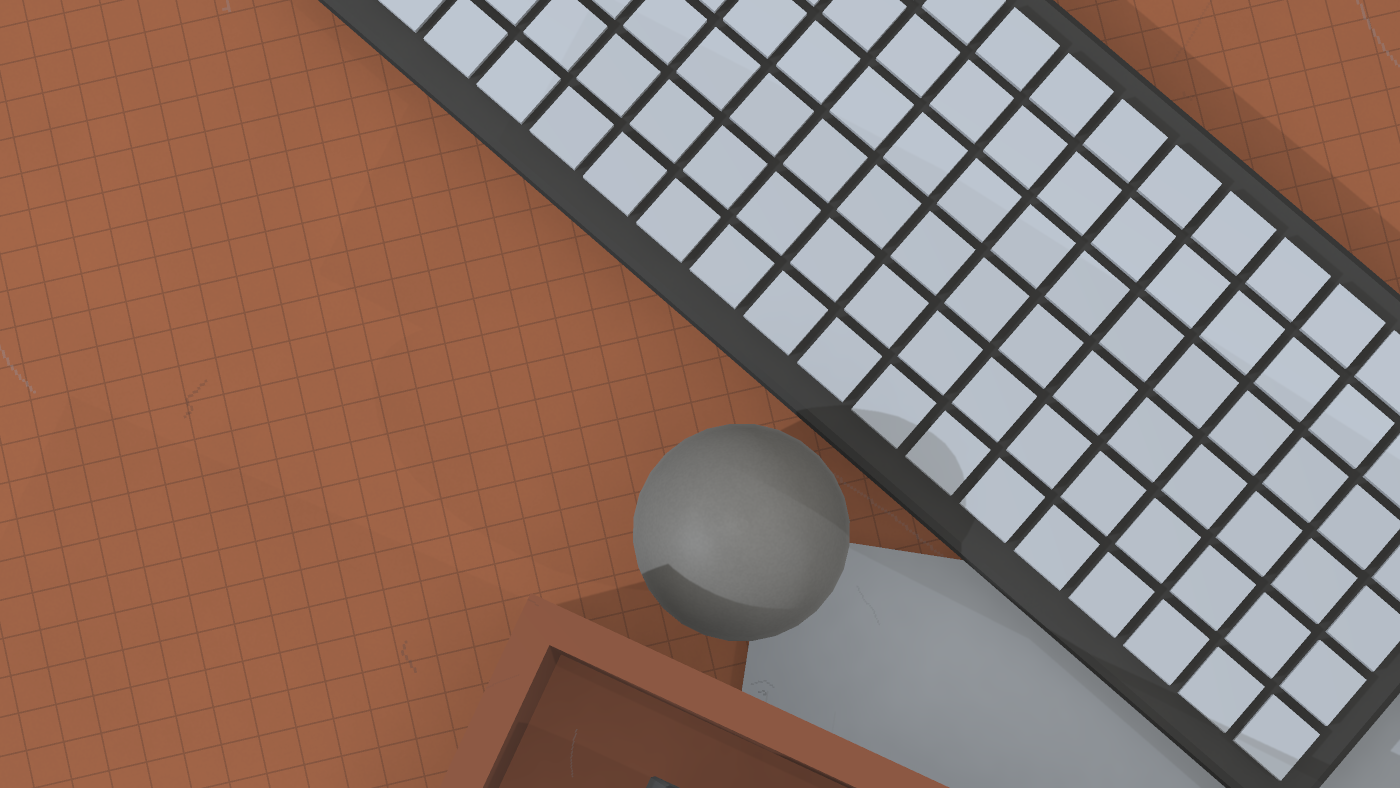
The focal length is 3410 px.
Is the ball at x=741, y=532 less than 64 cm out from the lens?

No

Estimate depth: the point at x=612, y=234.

Relative to the camera, the point at x=612, y=234 sits at a depth of 91.2 cm.

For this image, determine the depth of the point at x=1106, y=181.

The picture puts the point at x=1106, y=181 at a depth of 91.1 cm.

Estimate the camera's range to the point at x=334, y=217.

The depth at the point at x=334, y=217 is 92.9 cm.

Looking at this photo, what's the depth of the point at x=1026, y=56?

The picture puts the point at x=1026, y=56 at a depth of 91.5 cm.

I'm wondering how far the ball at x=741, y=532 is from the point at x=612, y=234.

The 3D distance between the point at x=612, y=234 and the ball at x=741, y=532 comes to 9.9 cm.

